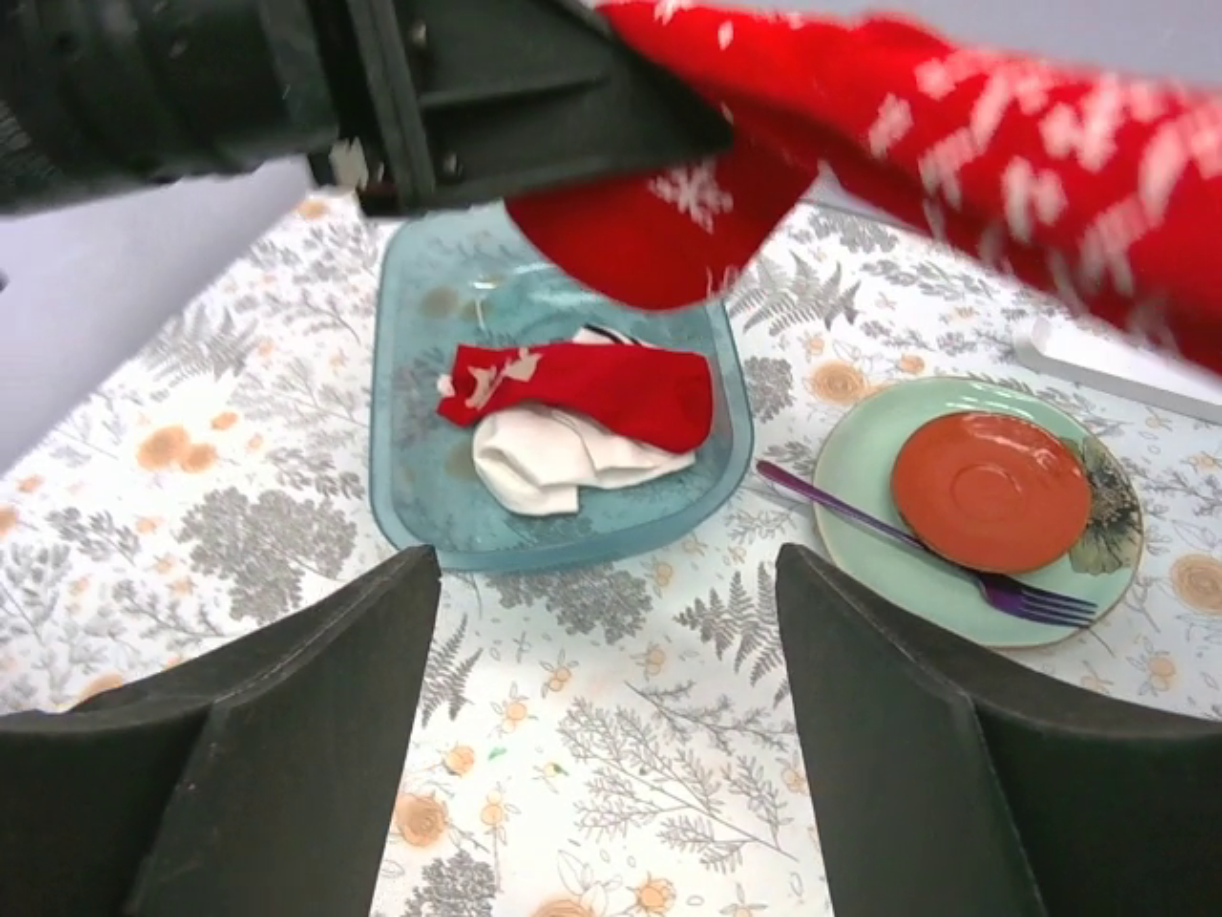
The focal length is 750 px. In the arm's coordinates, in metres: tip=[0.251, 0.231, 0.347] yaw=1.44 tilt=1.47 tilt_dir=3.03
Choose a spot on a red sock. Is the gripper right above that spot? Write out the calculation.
Red sock: pixel (646, 392)
Where the gripper would land: (701, 829)
Offset right in the image ≈ -0.020 m
Offset up in the image ≈ 0.285 m
Image right, in the arm's axes = (cos(yaw), sin(yaw)) = (cos(1.44), sin(1.44)) = (0.130, 0.991)
Image up, in the arm's axes = (-sin(yaw), cos(yaw)) = (-0.991, 0.130)
Move = offset right * image right + offset up * image up = -0.020 * (0.130, 0.991) + 0.285 * (-0.991, 0.130) = (-0.285, 0.017) m
Target = tip + move = (0.251, 0.231) + (-0.285, 0.017) = (-0.034, 0.248) m
Distance to move = sqrt((-0.285)^2 + 0.017^2) = 0.286 m
Lined up (within 0.02 m)? 0.286 >= 0.02, so no
